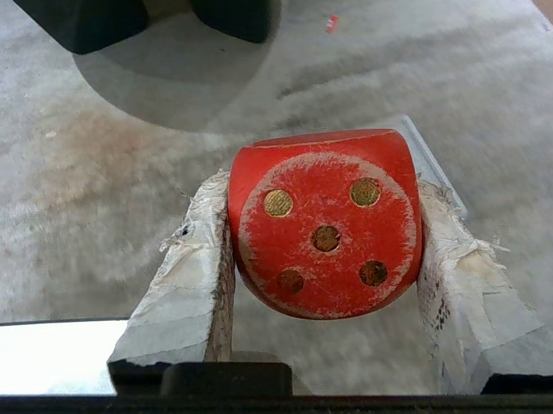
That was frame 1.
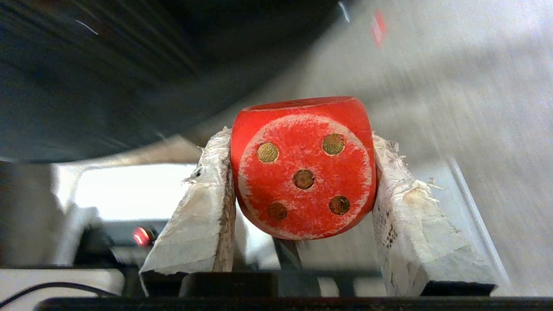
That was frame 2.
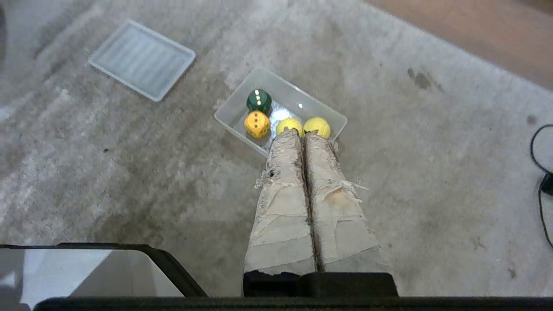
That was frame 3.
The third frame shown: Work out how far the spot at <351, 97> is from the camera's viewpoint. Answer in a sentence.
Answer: The depth is 29.0 inches.
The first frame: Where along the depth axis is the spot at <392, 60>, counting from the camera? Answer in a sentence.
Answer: Its depth is about 35.4 inches.
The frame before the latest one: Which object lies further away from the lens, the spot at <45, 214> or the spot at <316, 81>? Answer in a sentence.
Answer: My answer is the spot at <45, 214>.
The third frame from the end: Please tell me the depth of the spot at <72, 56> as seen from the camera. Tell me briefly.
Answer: Estimated at 41.4 inches.
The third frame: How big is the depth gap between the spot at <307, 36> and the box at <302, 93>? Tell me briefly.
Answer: 4.7 inches farther.
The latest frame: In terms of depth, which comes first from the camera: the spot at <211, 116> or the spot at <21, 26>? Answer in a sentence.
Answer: The spot at <211, 116> is nearer.
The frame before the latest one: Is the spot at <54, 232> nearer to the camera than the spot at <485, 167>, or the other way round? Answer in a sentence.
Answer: It's the spot at <485, 167>.
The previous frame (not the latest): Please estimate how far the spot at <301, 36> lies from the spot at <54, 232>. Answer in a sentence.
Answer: The distance is about 35.2 inches.
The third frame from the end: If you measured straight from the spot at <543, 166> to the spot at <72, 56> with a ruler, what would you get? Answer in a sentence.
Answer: They're about 47.4 inches apart.
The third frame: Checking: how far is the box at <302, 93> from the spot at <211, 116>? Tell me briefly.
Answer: About 9.7 inches, straight-line.
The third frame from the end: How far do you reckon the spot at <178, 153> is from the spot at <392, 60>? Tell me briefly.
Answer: 22.1 inches
